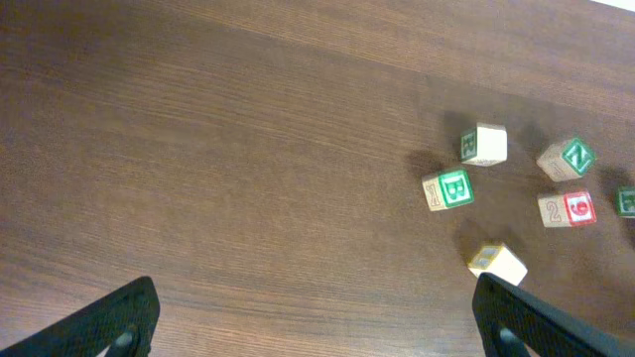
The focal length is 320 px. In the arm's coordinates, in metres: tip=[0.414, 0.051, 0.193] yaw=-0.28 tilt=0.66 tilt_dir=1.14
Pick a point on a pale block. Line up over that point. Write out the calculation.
Pale block: at (483, 140)
Spot straight below the gripper: (289, 258)
Gap right in the picture ≈ 0.180 m
Gap up in the picture ≈ 0.112 m
Picture right, in the arm's axes = (cos(yaw), sin(yaw)) = (cos(-0.28), sin(-0.28)) = (0.961, -0.276)
Picture up, in the arm's axes = (-sin(yaw), cos(yaw)) = (0.276, 0.961)
Move = gap right · picture right + gap up · picture up = 0.180 · (0.961, -0.276) + 0.112 · (0.276, 0.961) = (0.204, 0.058) m
Target = tip + move = (0.414, 0.051) + (0.204, 0.058) = (0.618, 0.109) m
Length of the move = √(0.204² + 0.058²) = 0.212 m
Lined up to begin with (within 0.02 m)? 0.212 ≥ 0.02, so no
